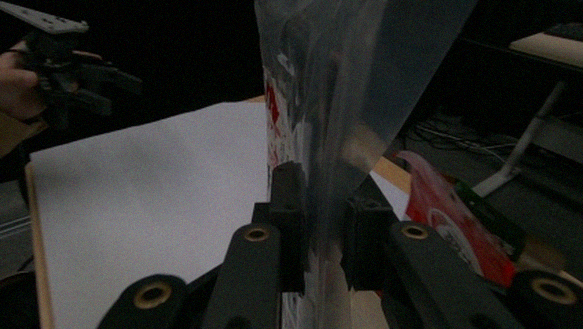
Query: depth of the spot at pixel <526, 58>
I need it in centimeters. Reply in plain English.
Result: From where the picture was taken, the spot at pixel <526, 58> is about 94 cm away.
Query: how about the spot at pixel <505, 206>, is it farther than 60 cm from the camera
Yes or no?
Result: Yes
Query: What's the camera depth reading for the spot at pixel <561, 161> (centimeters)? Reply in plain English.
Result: The camera is separated from the spot at pixel <561, 161> by 174 cm.
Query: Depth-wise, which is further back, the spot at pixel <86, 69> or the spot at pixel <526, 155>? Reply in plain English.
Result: Of the spot at pixel <86, 69> and the spot at pixel <526, 155>, the one sitting further away is the spot at pixel <526, 155>.
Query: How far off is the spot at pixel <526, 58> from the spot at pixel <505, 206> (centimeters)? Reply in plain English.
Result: The 3D distance between the spot at pixel <505, 206> and the spot at pixel <526, 58> comes to 81 cm.
